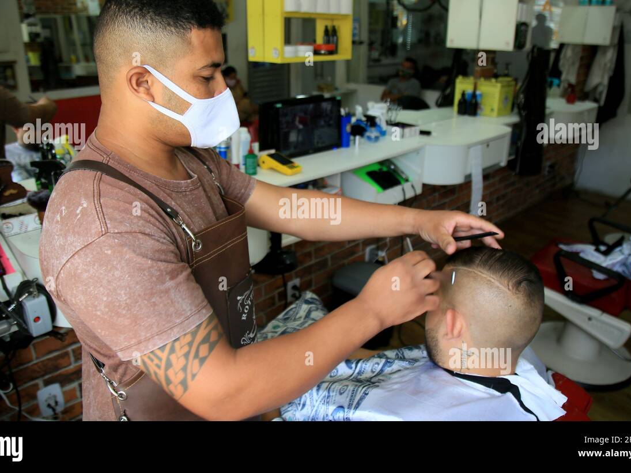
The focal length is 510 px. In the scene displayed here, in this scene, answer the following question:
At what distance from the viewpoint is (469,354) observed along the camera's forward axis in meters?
1.36

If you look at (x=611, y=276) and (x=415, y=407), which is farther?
(x=611, y=276)

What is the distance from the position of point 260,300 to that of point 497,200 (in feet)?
8.47

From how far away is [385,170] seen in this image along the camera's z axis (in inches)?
112

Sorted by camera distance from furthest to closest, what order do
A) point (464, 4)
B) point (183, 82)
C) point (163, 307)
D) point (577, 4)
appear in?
1. point (577, 4)
2. point (464, 4)
3. point (183, 82)
4. point (163, 307)

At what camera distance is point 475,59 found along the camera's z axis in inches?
173

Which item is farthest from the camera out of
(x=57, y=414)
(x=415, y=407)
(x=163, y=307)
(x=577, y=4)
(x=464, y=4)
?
(x=577, y=4)

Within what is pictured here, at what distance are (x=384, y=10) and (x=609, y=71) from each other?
2538 millimetres

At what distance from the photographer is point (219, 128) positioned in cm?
109

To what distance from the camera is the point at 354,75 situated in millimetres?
5908

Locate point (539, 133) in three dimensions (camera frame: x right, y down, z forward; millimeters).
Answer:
(1712, -785, 3915)

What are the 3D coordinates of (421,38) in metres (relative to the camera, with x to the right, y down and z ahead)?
(1.26, -2.35, 6.05)

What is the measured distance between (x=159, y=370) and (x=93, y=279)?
0.59 ft

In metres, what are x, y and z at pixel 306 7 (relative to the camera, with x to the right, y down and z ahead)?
(-0.04, -1.19, 2.64)

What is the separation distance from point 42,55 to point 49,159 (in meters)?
2.44

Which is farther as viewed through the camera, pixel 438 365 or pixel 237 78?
pixel 237 78

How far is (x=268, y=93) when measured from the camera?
5.98m

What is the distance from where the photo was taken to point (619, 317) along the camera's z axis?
3.27 m

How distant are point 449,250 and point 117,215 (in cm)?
73

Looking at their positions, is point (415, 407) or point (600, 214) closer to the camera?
point (415, 407)

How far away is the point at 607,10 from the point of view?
455cm

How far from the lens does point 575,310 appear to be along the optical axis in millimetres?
2585

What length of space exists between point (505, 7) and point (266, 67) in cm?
307
